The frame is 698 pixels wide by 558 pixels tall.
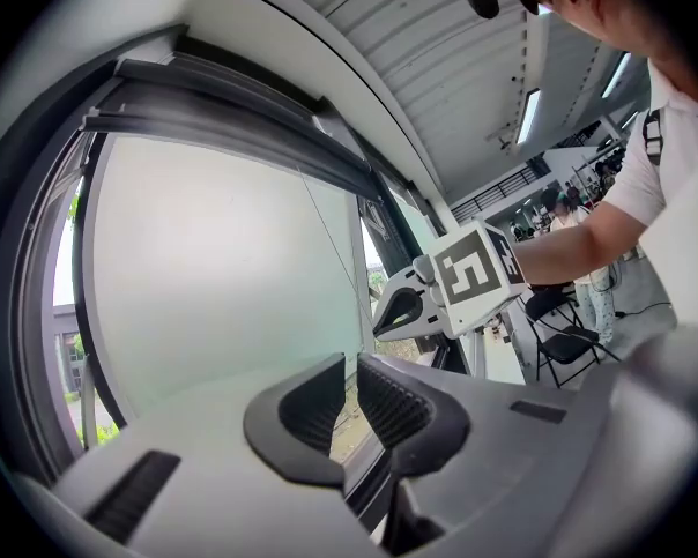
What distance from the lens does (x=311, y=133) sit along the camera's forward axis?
1.346 feet

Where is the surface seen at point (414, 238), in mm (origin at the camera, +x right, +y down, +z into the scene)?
(258, -159, 651)

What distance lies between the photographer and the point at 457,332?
138mm

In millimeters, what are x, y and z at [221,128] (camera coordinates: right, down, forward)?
(-305, -349, 273)

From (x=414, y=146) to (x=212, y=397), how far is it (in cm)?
249.6

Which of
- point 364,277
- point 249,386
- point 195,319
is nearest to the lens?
point 195,319

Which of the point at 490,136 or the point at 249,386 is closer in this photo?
the point at 249,386

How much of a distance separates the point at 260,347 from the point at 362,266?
0.480m

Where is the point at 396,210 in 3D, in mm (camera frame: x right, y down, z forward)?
(191, -272, 650)

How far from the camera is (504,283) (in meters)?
0.101

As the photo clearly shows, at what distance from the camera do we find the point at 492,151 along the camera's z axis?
223.2cm

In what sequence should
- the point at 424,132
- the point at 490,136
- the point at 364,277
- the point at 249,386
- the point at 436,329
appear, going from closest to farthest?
the point at 436,329, the point at 249,386, the point at 364,277, the point at 424,132, the point at 490,136

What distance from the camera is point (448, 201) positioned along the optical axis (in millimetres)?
3665

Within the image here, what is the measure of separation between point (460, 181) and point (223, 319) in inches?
178.55

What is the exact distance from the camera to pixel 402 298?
0.231 m

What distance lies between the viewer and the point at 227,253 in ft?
1.154

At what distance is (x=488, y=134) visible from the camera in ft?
5.814

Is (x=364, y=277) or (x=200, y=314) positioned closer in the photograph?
(x=200, y=314)

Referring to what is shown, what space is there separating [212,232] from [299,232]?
25.2 centimetres

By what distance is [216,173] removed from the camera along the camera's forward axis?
31.9cm

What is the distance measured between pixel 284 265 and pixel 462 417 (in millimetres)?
491

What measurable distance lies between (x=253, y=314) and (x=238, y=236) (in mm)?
194
